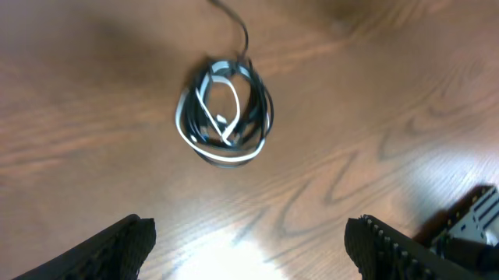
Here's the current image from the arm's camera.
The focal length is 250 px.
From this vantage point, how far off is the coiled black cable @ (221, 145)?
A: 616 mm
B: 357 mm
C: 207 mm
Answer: B: 357 mm
